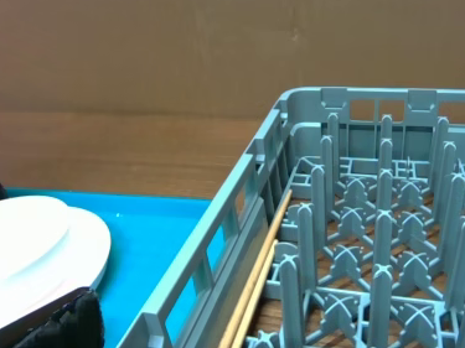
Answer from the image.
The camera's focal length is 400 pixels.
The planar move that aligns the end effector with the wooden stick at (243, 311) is 35 millimetres left and 142 millimetres down.
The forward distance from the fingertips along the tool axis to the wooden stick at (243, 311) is 142 millimetres.
